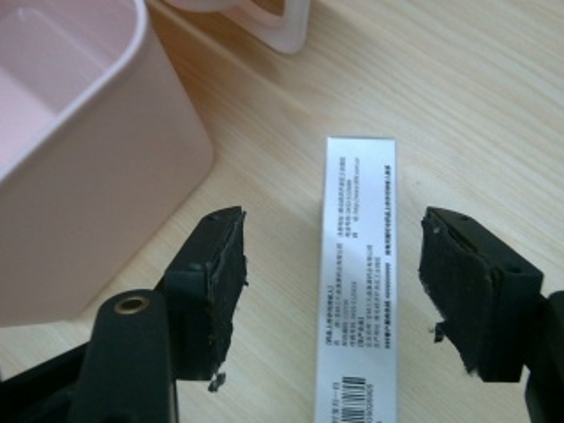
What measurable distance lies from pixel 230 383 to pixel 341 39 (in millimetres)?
240

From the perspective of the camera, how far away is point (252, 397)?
0.717 ft

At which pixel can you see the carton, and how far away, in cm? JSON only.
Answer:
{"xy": [358, 282], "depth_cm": 14.1}

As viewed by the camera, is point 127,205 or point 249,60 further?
point 249,60

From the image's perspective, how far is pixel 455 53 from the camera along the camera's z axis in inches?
10.45

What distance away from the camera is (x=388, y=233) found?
14.5cm

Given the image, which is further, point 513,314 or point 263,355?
point 263,355

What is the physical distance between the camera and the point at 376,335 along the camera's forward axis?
0.136 meters

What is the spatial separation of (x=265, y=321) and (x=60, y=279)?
0.360ft

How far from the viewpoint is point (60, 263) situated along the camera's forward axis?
182mm

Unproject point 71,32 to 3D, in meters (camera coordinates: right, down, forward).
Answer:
(-0.153, -0.130, 0.283)

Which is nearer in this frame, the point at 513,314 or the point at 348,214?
the point at 513,314

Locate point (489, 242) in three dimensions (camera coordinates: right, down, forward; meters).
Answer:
(0.043, 0.006, 0.078)

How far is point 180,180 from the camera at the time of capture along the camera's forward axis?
222 millimetres

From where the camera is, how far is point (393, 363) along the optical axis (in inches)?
5.24

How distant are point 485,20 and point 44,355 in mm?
368

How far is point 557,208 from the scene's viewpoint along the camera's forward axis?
0.762 feet

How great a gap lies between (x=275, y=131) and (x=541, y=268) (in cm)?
18.8
